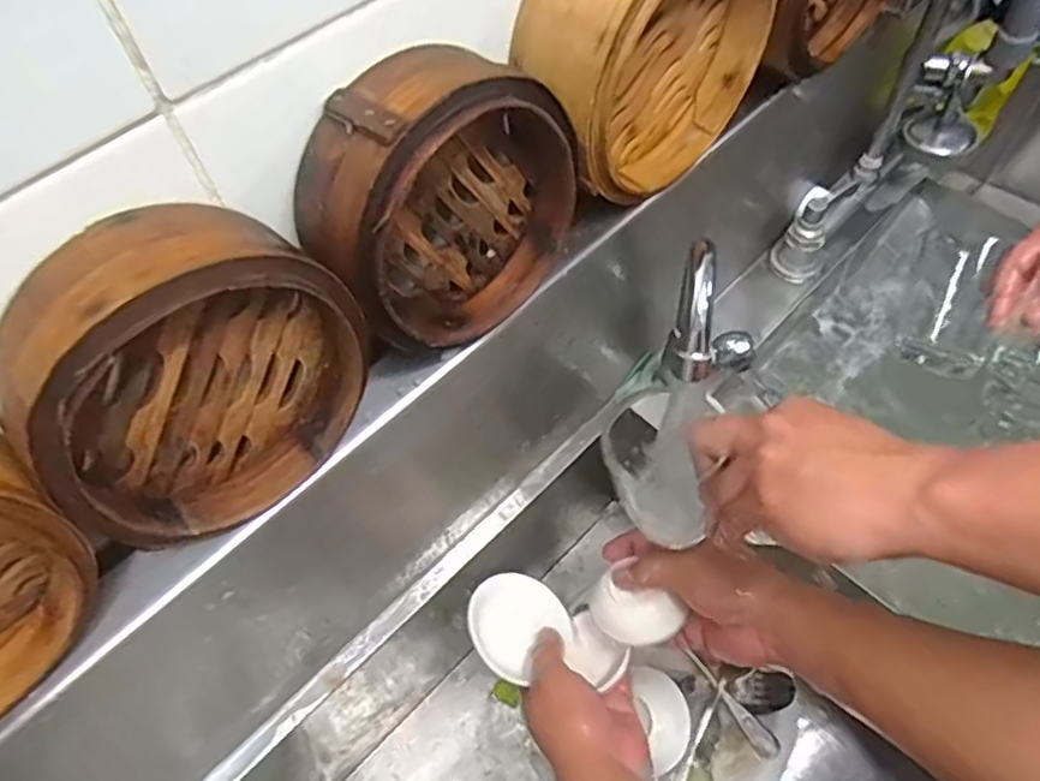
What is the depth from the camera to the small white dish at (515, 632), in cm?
56.2
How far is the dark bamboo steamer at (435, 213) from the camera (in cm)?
37.1
